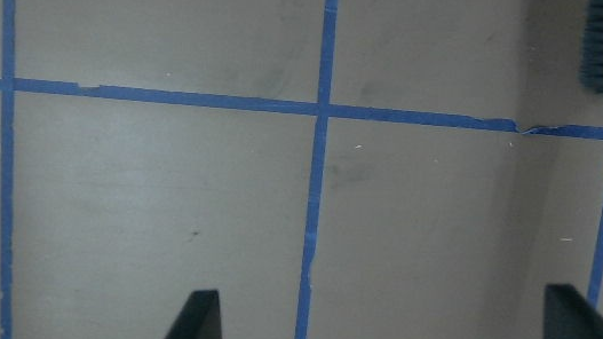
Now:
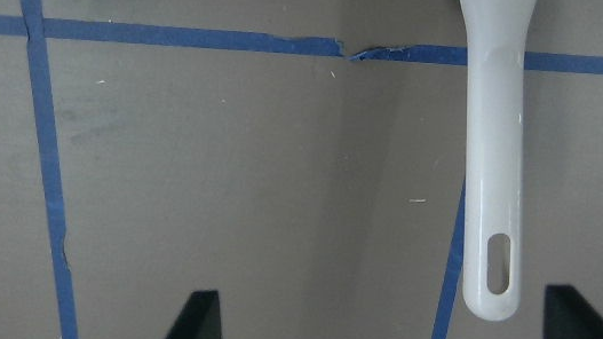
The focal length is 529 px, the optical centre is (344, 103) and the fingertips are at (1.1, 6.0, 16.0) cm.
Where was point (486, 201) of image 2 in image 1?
out of view
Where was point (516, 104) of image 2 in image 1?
out of view
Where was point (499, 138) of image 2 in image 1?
out of view
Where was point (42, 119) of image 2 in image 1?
[315, 172]
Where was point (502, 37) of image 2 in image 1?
out of view
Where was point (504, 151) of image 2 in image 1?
out of view
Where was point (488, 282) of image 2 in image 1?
out of view
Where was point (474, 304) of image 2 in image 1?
out of view
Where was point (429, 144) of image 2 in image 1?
[575, 196]
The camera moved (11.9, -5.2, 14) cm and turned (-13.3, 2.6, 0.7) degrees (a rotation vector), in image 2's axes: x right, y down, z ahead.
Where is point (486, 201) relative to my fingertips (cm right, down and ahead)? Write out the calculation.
In image 1: out of view, so can't triangulate
Depth: about 22.6 cm
Right of the camera = (x - centre x) * depth / focal length = (486 - 344) * 22.6 / 529 = 6.1 cm
Down from the camera = (y - centre y) * depth / focal length = (201 - 103) * 22.6 / 529 = 4.2 cm
From the fingertips = (right, down, depth) - fingertips = (6.1, 4.2, 22.6) - (1.1, 6.0, 16.0) = (5.0, -1.8, 6.6) cm
Would closing now pinch that exact spot? no
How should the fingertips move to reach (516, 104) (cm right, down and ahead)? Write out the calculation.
In image 1: out of view, so can't triangulate
Depth: about 22.5 cm
Right of the camera = (x - centre x) * depth / focal length = (516 - 344) * 22.5 / 529 = 7.3 cm
Down from the camera = (y - centre y) * depth / focal length = (104 - 103) * 22.5 / 529 = 0.0 cm
From the fingertips = (right, down, depth) - fingertips = (7.3, 0.0, 22.5) - (1.1, 6.0, 16.0) = (6.2, -6.0, 6.5) cm
Would closing now pinch that exact spot? no
